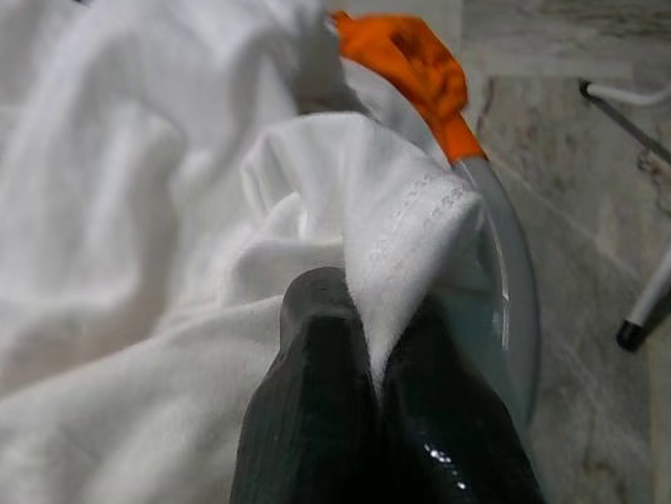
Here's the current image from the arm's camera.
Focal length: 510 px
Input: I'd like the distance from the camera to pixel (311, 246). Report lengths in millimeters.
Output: 111
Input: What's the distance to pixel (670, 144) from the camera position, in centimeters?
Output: 97.0
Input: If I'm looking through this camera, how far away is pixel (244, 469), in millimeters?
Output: 59
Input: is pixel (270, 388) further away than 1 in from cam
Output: yes
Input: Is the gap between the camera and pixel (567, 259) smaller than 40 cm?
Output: no
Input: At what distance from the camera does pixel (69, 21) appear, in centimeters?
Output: 19.2
